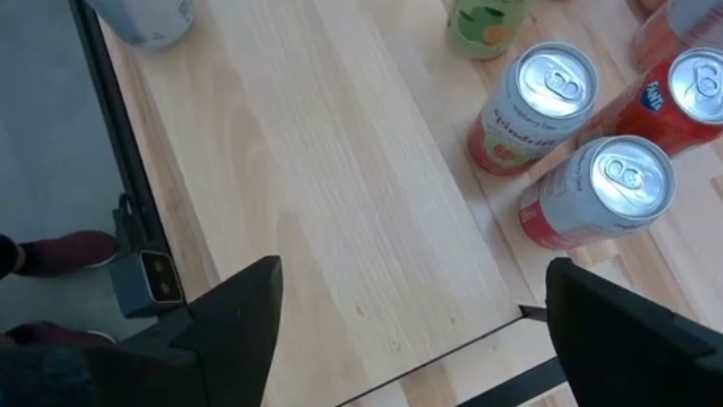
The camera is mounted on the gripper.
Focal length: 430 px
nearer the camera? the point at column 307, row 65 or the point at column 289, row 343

the point at column 289, row 343

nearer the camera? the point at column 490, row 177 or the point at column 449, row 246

the point at column 449, row 246

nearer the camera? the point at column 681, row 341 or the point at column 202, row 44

the point at column 681, row 341

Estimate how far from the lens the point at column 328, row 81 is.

14.0 inches

